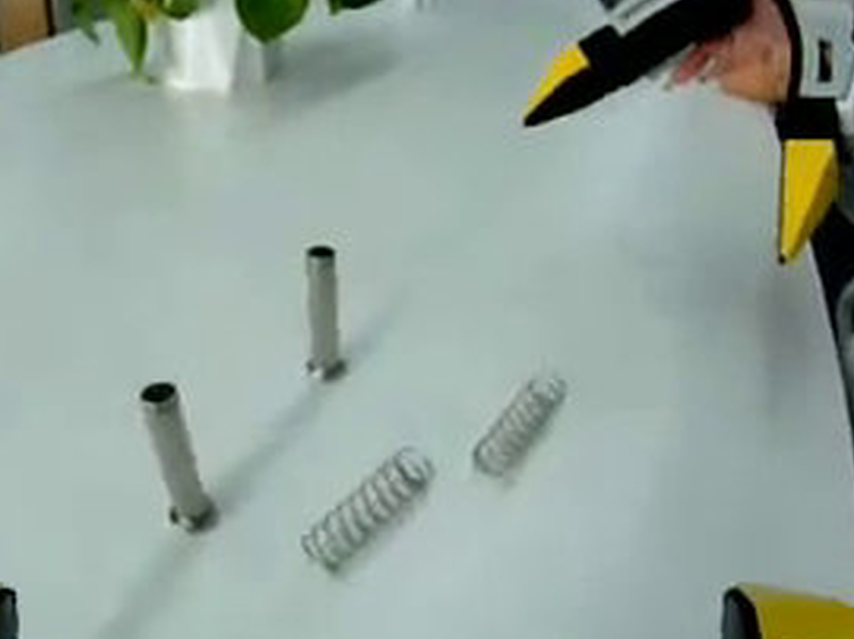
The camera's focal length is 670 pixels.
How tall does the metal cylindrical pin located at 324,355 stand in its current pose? 2.2 inches
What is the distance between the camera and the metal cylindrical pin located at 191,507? 8.4 inches
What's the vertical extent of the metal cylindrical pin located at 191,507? 2.2 inches
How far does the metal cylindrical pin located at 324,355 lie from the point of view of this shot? 11.1 inches
